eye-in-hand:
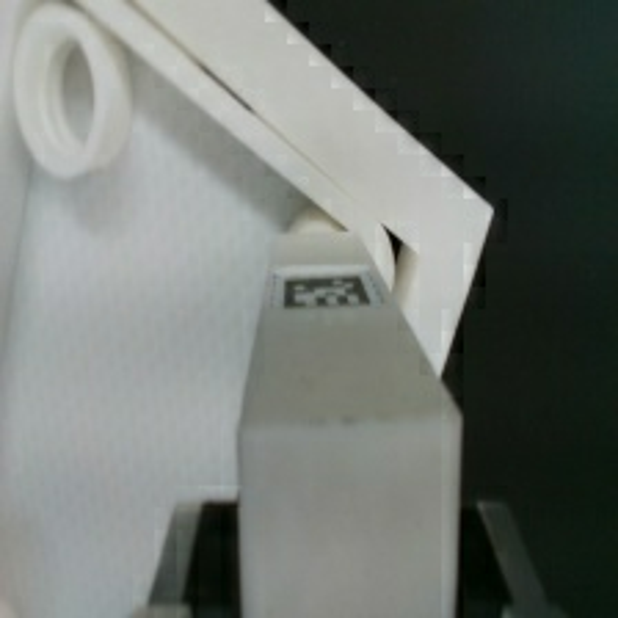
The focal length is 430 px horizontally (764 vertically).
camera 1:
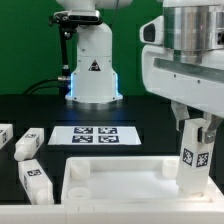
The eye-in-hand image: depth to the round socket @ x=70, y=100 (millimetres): 179
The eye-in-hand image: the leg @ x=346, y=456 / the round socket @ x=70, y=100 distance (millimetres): 167
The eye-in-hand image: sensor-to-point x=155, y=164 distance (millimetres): 185
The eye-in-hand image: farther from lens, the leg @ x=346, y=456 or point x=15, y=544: point x=15, y=544
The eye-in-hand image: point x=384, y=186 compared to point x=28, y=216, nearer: point x=384, y=186
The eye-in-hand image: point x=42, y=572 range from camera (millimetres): 212
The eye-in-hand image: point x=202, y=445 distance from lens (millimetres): 203
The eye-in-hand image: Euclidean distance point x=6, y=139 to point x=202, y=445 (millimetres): 106
